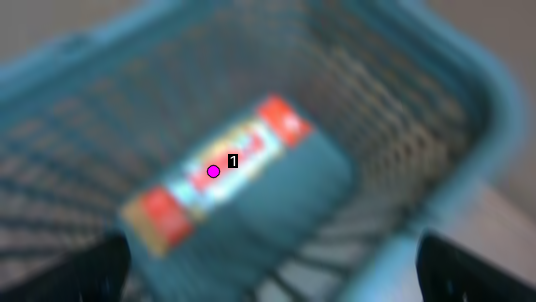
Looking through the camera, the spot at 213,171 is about 43 centimeters away.
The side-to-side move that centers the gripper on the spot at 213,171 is 9 centimeters to the left.
